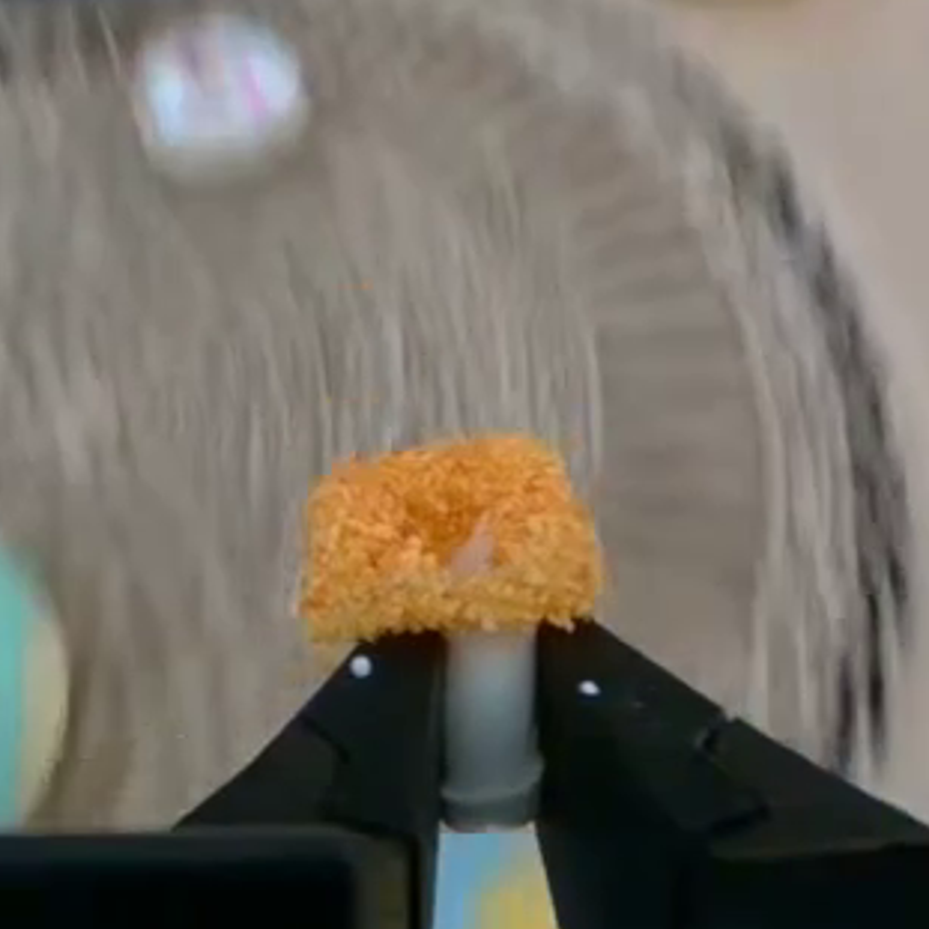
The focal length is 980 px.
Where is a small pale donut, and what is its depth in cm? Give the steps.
Location: (219, 91)
Edges: (135, 115), (301, 78)
Size in pixels = √((301 − 135)² + (115 − 78)²) = 170 px
Actual size ≈ 4.6 cm
Depth = focal length × actual size ÷ size in pixels = 980 × 4.6 ÷ 170 = 26.5 cm
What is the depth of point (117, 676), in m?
0.20
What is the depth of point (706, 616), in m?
0.19
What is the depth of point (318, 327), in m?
0.24
